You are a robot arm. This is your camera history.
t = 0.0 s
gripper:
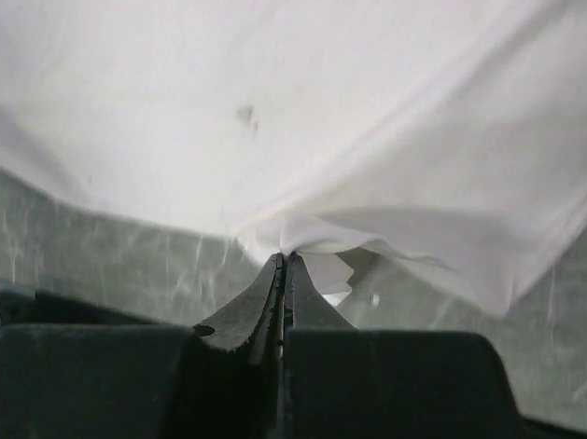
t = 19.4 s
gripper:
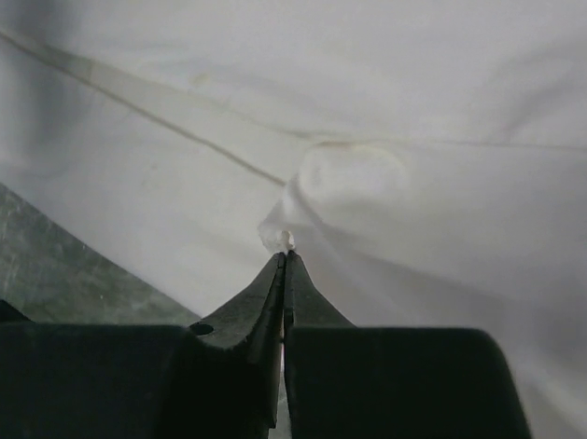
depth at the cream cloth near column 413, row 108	167 mm
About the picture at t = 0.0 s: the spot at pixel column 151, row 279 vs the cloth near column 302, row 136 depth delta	115 mm
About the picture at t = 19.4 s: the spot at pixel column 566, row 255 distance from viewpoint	149 mm
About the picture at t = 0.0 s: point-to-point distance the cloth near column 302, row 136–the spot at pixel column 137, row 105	164 mm
